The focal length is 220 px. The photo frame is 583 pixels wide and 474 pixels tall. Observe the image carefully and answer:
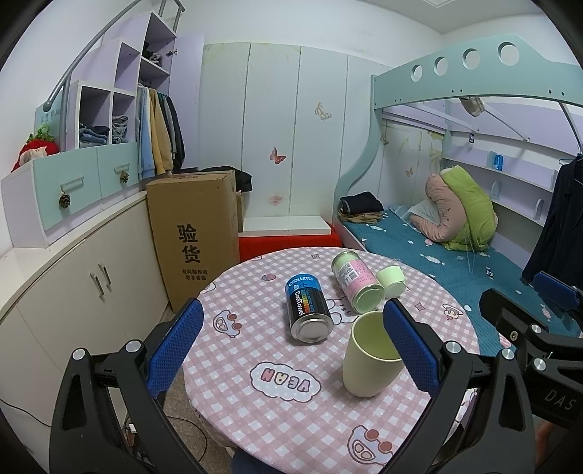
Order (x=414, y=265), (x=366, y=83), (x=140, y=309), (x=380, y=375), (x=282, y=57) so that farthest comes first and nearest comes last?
(x=366, y=83) → (x=282, y=57) → (x=414, y=265) → (x=140, y=309) → (x=380, y=375)

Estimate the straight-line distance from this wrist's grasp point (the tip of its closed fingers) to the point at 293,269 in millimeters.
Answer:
414

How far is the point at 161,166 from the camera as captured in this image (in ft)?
3.58

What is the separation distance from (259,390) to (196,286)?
1.11 m

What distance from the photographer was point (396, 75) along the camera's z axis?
1141 mm

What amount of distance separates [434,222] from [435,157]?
0.88 meters

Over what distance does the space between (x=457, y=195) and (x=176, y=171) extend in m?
2.05

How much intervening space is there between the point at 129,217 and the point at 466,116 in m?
2.65

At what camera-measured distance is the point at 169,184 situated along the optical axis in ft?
3.16

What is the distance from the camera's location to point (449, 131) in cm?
168.3

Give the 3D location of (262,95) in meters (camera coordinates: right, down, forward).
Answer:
(-0.223, -1.090, 1.478)

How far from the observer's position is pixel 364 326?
0.25 m

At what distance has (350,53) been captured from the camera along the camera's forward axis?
1.39 metres

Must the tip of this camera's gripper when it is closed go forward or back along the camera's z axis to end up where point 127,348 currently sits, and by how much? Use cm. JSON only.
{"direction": "back", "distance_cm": 7.1}

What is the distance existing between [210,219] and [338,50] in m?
1.70

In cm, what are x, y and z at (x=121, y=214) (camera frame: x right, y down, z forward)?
(-74.4, -10.0, 77.4)

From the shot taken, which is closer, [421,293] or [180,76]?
[421,293]

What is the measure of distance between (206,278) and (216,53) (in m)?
1.69

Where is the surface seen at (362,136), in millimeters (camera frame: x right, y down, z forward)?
(598, -848, 1702)

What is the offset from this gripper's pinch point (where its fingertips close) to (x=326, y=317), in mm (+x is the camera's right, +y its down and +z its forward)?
(51, 82, 183)

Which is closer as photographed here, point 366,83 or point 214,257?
point 214,257

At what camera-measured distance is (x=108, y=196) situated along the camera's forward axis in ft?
2.56

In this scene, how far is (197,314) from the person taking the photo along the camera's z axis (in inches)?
3.88

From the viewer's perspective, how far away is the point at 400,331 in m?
0.09

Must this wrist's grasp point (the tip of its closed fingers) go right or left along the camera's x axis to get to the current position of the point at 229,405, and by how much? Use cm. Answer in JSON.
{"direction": "left", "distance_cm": 7.9}

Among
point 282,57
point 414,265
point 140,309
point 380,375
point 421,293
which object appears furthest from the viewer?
point 282,57

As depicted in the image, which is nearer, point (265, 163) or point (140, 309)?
point (140, 309)
